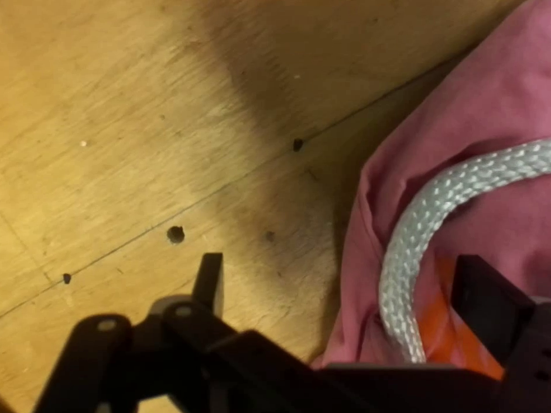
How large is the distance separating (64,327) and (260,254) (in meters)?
0.125

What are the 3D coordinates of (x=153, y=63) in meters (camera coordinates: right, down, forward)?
(-0.057, -0.067, 0.199)

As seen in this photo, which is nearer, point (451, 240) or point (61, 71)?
point (451, 240)

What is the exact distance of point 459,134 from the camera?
0.163 meters

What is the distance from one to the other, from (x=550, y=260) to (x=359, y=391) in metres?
0.114

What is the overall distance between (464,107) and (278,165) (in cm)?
8.3

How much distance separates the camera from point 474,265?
5.87 inches

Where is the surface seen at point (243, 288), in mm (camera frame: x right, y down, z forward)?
(-17, 43, 224)

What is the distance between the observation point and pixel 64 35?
0.654ft

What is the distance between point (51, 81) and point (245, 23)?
99mm

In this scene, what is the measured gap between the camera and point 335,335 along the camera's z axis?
0.684ft

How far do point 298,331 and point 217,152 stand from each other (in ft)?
0.338

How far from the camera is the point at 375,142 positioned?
198mm

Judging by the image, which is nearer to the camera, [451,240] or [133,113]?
[451,240]

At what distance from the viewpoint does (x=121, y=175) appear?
0.215 meters

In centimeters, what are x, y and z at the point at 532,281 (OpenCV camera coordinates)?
(9.7, 2.8, 16.6)

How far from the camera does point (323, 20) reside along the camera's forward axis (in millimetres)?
186

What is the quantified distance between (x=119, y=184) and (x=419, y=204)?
0.472 feet

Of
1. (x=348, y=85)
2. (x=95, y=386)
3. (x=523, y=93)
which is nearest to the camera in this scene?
(x=95, y=386)

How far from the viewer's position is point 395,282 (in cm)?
17.0

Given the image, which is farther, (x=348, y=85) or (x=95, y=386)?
(x=348, y=85)

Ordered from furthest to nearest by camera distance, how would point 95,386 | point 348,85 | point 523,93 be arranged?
point 348,85 > point 523,93 > point 95,386

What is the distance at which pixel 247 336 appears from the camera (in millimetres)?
97
